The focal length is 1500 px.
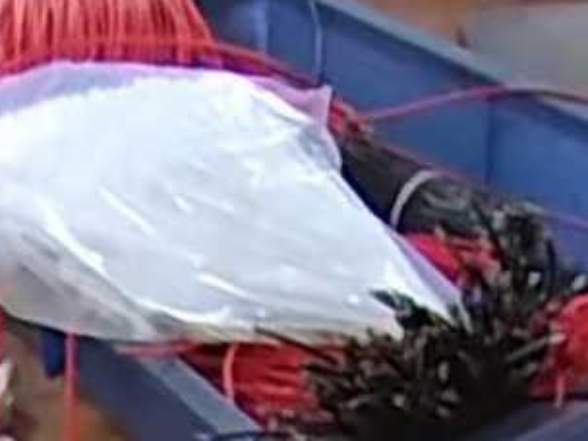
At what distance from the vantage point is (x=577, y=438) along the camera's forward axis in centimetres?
57.3

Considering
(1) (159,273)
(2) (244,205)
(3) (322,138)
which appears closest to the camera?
(1) (159,273)

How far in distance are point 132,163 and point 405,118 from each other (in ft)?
0.687

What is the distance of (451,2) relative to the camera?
3.455ft

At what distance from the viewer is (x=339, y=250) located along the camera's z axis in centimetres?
63.5

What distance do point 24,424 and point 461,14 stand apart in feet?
1.669

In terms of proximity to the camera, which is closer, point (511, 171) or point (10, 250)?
point (10, 250)

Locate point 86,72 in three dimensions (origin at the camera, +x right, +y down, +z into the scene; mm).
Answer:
(-98, -70, 706)

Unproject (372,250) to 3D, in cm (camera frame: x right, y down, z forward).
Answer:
(3.3, 1.3, 64.4)

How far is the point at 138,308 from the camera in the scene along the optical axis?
1.886 feet

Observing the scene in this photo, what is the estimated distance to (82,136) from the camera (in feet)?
2.142

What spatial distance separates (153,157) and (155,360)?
0.373 feet

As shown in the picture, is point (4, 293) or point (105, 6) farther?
point (105, 6)

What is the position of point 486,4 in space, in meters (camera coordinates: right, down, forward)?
(0.130, -0.147, 1.032)

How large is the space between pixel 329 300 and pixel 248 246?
4.2cm

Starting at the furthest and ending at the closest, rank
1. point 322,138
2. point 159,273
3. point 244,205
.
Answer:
point 322,138
point 244,205
point 159,273

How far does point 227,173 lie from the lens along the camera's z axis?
2.163 feet

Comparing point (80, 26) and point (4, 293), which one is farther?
point (80, 26)

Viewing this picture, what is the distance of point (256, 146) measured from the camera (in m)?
0.690

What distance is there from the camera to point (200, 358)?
23.57 inches

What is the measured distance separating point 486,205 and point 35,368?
0.764ft

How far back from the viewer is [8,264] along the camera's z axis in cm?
59.3

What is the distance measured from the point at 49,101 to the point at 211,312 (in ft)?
0.496
